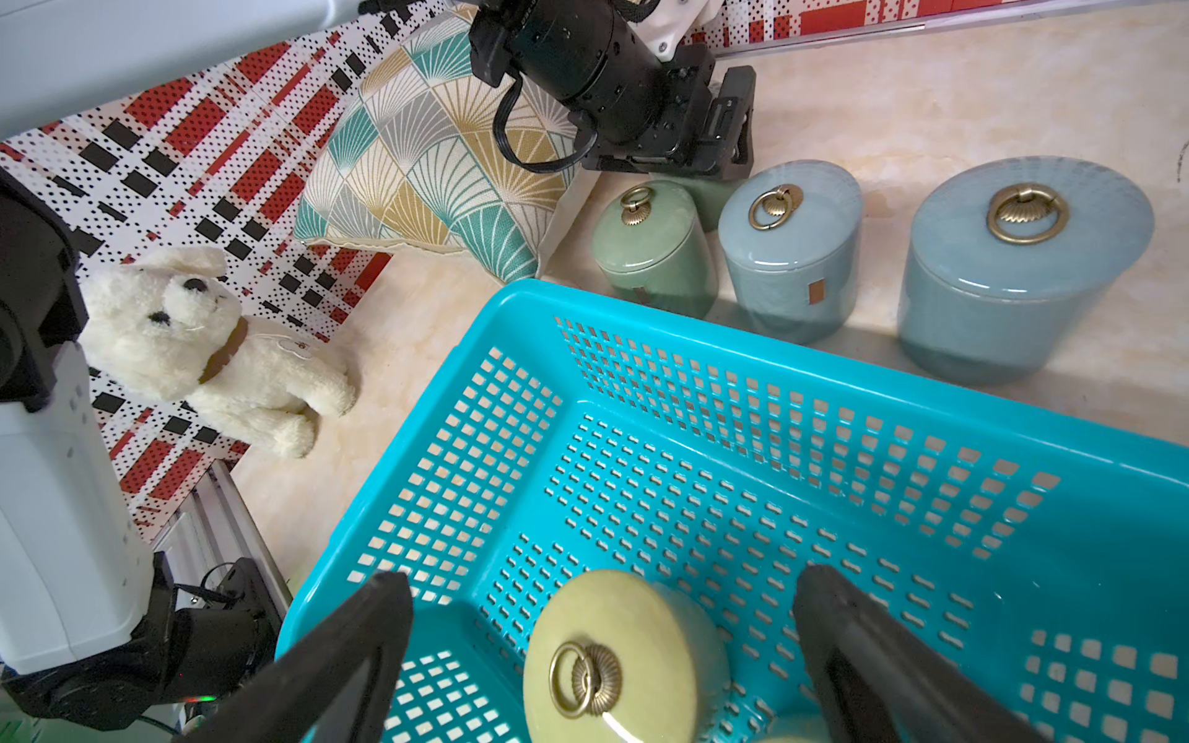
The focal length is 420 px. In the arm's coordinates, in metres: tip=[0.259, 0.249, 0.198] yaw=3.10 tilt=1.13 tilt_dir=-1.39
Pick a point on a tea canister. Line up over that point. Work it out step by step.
Tea canister: at (625, 661)
Going straight down, the gripper lands at: (738, 651)
Gap right in the picture ≈ -0.031 m
Gap up in the picture ≈ -0.007 m
Picture right, in the arm's axes = (cos(yaw), sin(yaw)) = (cos(3.10), sin(3.10)) = (-0.999, 0.042)
Picture up, in the arm's axes = (-sin(yaw), cos(yaw)) = (-0.042, -0.999)
Move = gap right × picture right + gap up × picture up = -0.031 × (-0.999, 0.042) + (-0.007) × (-0.042, -0.999) = (0.031, 0.006) m
Target = tip + move = (0.259, 0.249) + (0.031, 0.006) = (0.290, 0.255) m
Length of the move = √(0.031² + 0.006²) = 0.032 m
Lined up already (within 0.02 m)? 0.032 ≥ 0.02, so no
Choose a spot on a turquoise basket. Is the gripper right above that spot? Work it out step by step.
Turquoise basket: at (708, 457)
Going straight down, the gripper lands at: (738, 651)
Gap right in the picture ≈ 0.001 m
Gap up in the picture ≈ 0.106 m
Picture right, in the arm's axes = (cos(yaw), sin(yaw)) = (cos(3.10), sin(3.10)) = (-0.999, 0.042)
Picture up, in the arm's axes = (-sin(yaw), cos(yaw)) = (-0.042, -0.999)
Move = gap right × picture right + gap up × picture up = 0.001 × (-0.999, 0.042) + 0.106 × (-0.042, -0.999) = (-0.005, -0.106) m
Target = tip + move = (0.259, 0.249) + (-0.005, -0.106) = (0.254, 0.143) m
Length of the move = √((-0.005)² + (-0.106)²) = 0.106 m
Lined up (within 0.02 m)? 0.106 ≥ 0.02, so no
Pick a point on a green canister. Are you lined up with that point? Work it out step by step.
Green canister: at (650, 249)
Going straight down, the gripper lands at: (738, 651)
Gap right in the picture ≈ -0.004 m
Gap up in the picture ≈ 0.214 m
Picture right, in the arm's axes = (cos(yaw), sin(yaw)) = (cos(3.10), sin(3.10)) = (-0.999, 0.042)
Picture up, in the arm's axes = (-sin(yaw), cos(yaw)) = (-0.042, -0.999)
Move = gap right × picture right + gap up × picture up = -0.004 × (-0.999, 0.042) + 0.214 × (-0.042, -0.999) = (-0.005, -0.214) m
Target = tip + move = (0.259, 0.249) + (-0.005, -0.214) = (0.254, 0.035) m
Length of the move = √((-0.005)² + (-0.214)²) = 0.214 m
Lined up (within 0.02 m)? 0.214 ≥ 0.02, so no
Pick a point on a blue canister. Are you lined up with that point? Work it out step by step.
Blue canister: at (1030, 230)
Going straight down, the gripper lands at: (738, 651)
Gap right in the picture ≈ 0.166 m
Gap up in the picture ≈ 0.139 m
Picture right, in the arm's axes = (cos(yaw), sin(yaw)) = (cos(3.10), sin(3.10)) = (-0.999, 0.042)
Picture up, in the arm's axes = (-sin(yaw), cos(yaw)) = (-0.042, -0.999)
Move = gap right × picture right + gap up × picture up = 0.166 × (-0.999, 0.042) + 0.139 × (-0.042, -0.999) = (-0.172, -0.132) m
Target = tip + move = (0.259, 0.249) + (-0.172, -0.132) = (0.087, 0.117) m
Length of the move = √((-0.172)² + (-0.132)²) = 0.217 m
Lined up (within 0.02 m)? 0.217 ≥ 0.02, so no
